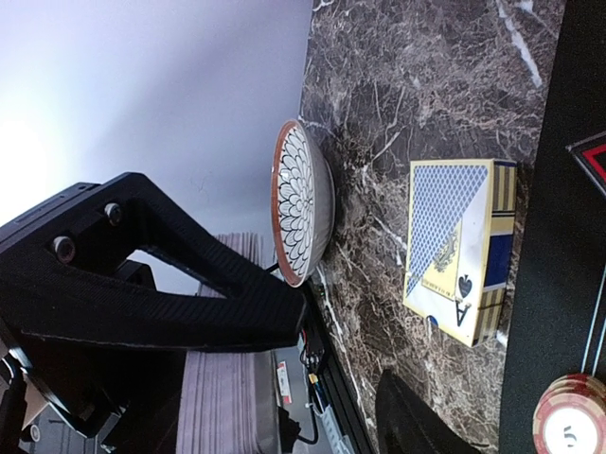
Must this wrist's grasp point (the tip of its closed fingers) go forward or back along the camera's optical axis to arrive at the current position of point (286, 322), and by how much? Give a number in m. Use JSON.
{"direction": "back", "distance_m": 0.019}

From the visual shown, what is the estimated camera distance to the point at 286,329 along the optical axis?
0.073 m

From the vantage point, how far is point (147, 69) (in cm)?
40.9

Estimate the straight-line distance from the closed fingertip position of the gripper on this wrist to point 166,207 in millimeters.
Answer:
72

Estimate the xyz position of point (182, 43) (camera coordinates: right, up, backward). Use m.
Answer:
(-0.162, 0.267, -0.401)

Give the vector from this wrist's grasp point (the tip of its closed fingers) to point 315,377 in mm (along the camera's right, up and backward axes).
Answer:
(30, -161, -331)

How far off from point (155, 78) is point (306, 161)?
261mm

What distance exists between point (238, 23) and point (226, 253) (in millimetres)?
438

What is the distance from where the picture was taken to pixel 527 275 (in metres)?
0.120

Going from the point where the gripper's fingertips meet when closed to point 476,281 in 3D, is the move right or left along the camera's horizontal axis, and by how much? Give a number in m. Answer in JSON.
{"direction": "right", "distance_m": 0.084}

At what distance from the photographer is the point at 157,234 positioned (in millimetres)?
98

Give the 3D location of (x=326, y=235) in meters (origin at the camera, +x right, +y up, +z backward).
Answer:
(0.033, -0.008, -0.334)

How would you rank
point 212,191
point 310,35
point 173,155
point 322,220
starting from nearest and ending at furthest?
point 322,220
point 310,35
point 173,155
point 212,191

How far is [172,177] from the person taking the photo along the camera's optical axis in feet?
1.707

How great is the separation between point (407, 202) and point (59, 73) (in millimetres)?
513

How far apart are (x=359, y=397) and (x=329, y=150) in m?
0.272

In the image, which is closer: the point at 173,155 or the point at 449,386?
the point at 449,386

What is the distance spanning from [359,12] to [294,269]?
1.050ft

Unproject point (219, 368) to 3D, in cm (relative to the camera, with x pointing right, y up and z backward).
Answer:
(-1.8, -3.4, -7.1)

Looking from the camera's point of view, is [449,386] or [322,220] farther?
[322,220]

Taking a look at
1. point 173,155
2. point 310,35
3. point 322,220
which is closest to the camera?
point 322,220

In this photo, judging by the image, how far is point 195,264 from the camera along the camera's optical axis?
0.090 meters

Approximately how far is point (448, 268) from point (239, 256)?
0.114 m

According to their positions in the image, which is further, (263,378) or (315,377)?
(315,377)

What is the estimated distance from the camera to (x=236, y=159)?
0.527 meters

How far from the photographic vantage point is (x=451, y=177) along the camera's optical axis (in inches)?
5.83

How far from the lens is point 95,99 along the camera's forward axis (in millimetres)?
410
